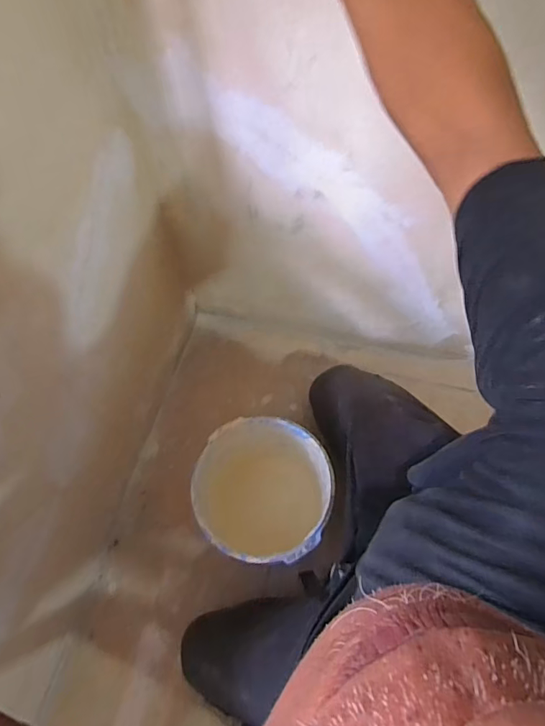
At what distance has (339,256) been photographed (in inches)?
31.30

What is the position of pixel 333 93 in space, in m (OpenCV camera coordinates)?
(0.069, -0.306, 0.549)

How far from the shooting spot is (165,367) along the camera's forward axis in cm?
94.1

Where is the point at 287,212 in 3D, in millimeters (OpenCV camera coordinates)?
(23, -224, 720)

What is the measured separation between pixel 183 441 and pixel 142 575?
24.8 centimetres

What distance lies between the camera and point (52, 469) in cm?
64.5

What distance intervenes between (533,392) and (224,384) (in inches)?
30.90

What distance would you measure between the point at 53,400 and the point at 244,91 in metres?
0.441

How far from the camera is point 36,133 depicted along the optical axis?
48.7 cm

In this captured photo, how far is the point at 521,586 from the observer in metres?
0.206

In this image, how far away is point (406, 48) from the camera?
11.83 inches

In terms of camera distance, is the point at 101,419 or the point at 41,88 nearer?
the point at 41,88

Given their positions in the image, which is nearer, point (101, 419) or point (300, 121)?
point (300, 121)

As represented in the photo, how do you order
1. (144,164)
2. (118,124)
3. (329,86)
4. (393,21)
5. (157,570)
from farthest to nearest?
1. (157,570)
2. (144,164)
3. (118,124)
4. (329,86)
5. (393,21)

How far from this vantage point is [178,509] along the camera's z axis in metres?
0.906

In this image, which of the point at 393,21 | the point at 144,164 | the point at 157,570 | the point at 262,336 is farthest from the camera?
the point at 262,336

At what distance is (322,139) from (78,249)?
331 mm

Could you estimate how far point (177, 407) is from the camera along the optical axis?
3.169 ft

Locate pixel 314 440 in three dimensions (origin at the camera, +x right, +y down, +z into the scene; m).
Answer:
(0.064, 0.119, 0.737)

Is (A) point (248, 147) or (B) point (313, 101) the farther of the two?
(A) point (248, 147)

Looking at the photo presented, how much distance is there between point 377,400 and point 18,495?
20.18 inches

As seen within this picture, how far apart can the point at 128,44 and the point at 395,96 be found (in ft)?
1.187

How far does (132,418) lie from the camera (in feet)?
2.733
